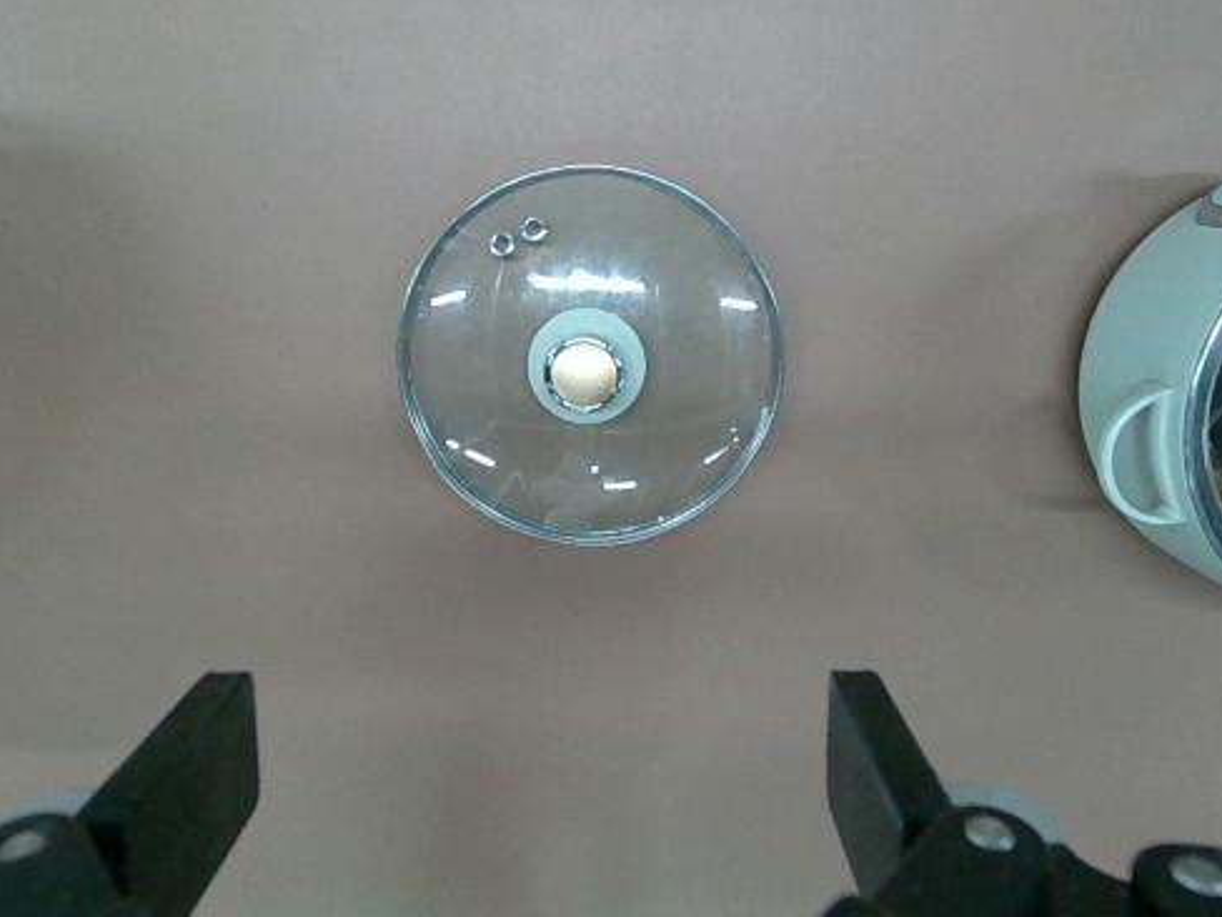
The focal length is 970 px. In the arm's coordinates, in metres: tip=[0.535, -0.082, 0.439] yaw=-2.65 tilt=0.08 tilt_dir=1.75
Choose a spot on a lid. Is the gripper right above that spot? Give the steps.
Lid: at (589, 341)
Going straight down, the gripper lands at: (606, 314)
Offset right in the picture ≈ -0.009 m
Offset up in the picture ≈ -0.012 m
Picture right, in the arm's axes = (cos(yaw), sin(yaw)) = (cos(-2.65), sin(-2.65)) = (-0.882, -0.472)
Picture up, in the arm's axes = (-sin(yaw), cos(yaw)) = (0.472, -0.882)
Move = offset right × picture right + offset up × picture up = -0.009 × (-0.882, -0.472) + (-0.012) × (0.472, -0.882) = (0.002, 0.015) m
Goal = tip + move = (0.535, -0.082) + (0.002, 0.015) = (0.537, -0.067) m
Length of the move = √(0.002² + 0.015²) = 0.015 m
Lined up (within 0.02 m)? 0.015 < 0.02, so yes
